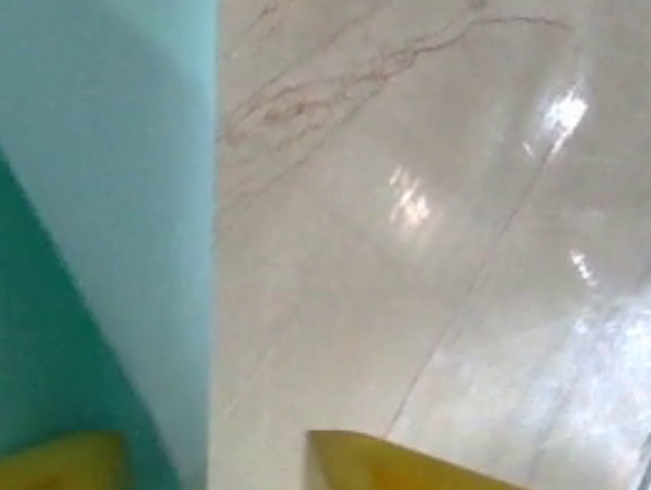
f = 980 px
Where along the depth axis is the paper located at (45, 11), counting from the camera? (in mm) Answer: Estimated at 77 millimeters.
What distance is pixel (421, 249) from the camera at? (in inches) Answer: Depth: 5.4 inches.
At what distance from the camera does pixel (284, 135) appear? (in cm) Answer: Looks like 11.0 centimeters.
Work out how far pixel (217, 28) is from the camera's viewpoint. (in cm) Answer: 9.7 centimeters.
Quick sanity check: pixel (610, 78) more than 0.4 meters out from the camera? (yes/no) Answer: no
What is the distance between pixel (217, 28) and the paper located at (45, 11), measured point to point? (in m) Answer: Somewhere around 0.023 meters.
